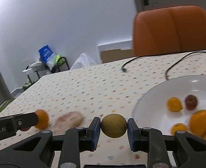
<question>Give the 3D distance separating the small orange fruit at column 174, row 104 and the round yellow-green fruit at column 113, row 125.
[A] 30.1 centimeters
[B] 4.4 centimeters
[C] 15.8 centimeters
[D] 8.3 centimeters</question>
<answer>C</answer>
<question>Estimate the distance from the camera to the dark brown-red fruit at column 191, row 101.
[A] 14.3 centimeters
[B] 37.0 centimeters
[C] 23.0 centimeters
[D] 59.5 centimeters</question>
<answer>C</answer>
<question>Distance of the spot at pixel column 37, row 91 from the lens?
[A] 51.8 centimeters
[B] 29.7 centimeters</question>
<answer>A</answer>
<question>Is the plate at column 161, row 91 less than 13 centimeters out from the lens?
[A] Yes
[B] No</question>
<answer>B</answer>
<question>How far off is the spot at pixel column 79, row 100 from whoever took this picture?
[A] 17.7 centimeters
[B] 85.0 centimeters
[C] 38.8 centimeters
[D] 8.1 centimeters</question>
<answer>C</answer>
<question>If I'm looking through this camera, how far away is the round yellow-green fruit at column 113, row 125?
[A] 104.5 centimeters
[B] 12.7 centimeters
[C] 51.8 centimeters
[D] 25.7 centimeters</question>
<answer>B</answer>
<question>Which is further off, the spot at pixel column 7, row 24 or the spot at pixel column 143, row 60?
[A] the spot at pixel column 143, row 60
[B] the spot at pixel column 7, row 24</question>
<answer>B</answer>
